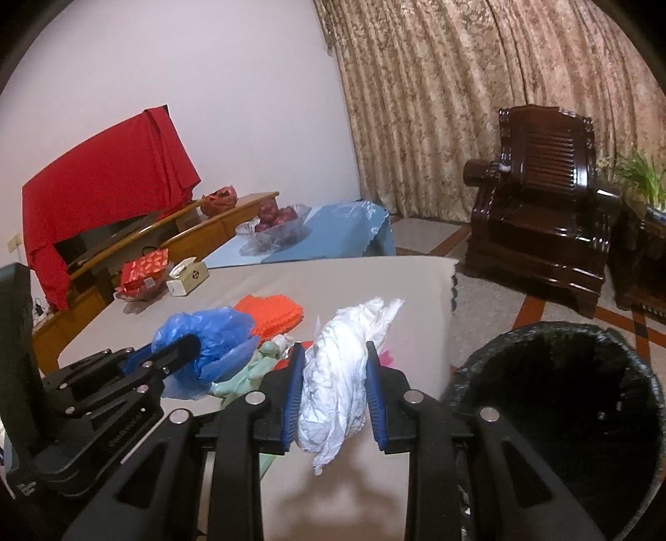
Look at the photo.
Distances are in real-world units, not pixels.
(1) Measure the straight-line distance from the point at (432, 236) to the point at (411, 224).
Solution: 0.35 metres
(2) Calculate the distance from the point at (447, 428) to the point at (205, 348).
Solution: 0.16 metres
(3) Under 5 metres from the camera, the point at (427, 167)?
Solution: yep
(4) Tell me how far into the scene the point at (238, 401) sits, measured from the camera.
Solution: 0.07 metres
(5) Range to the point at (447, 428)?
Solution: 0.06 metres
(6) Is the point at (411, 224) or the point at (205, 348) the nearer one?
Solution: the point at (205, 348)
(7) does the camera sit more than 0.8 metres from the point at (278, 138)
Solution: yep
(8) how far is the point at (427, 167) from the point at (278, 138) in real life
Solution: 1.32 metres
